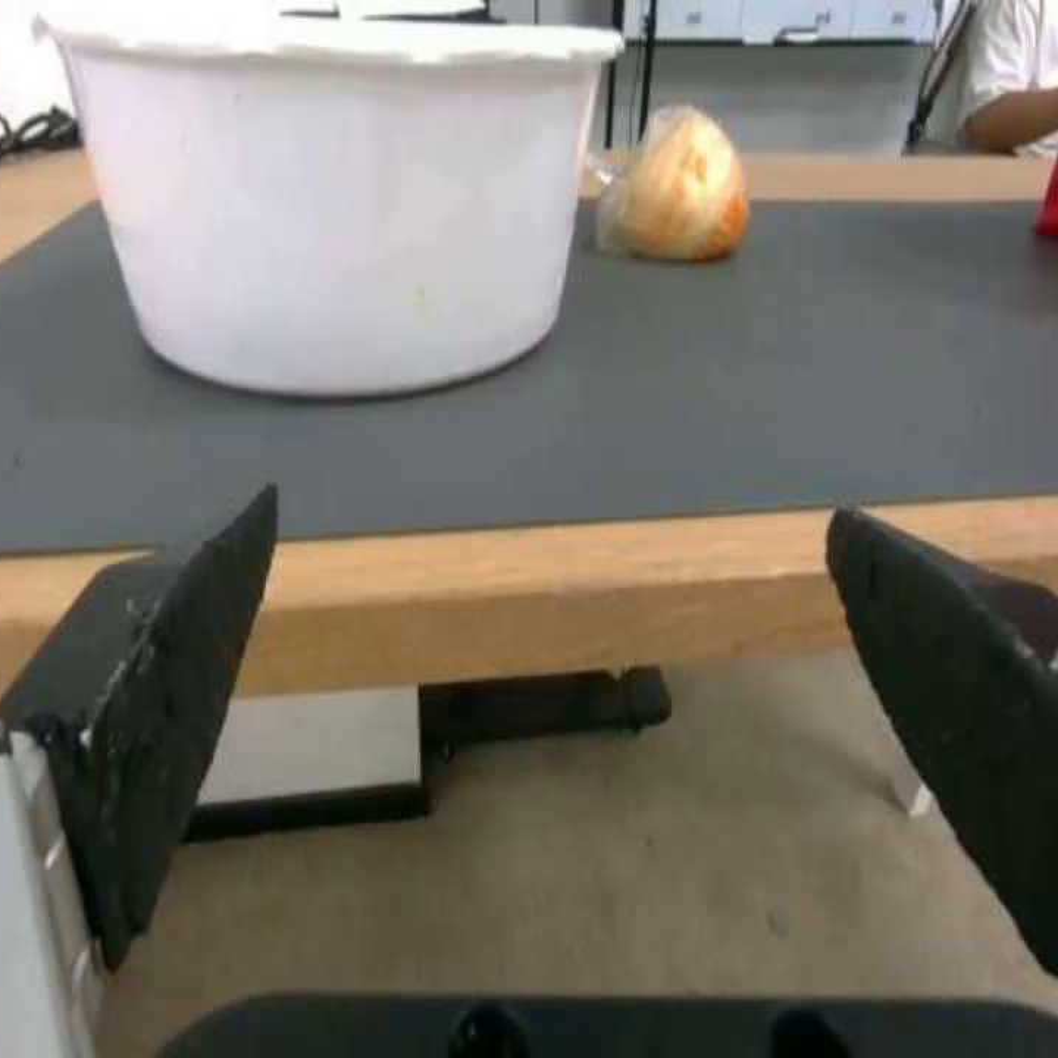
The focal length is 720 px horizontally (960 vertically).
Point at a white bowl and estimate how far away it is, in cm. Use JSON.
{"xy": [341, 200], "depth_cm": 23.6}
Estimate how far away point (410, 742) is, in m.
1.121
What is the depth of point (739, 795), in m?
1.222
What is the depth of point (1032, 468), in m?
0.263
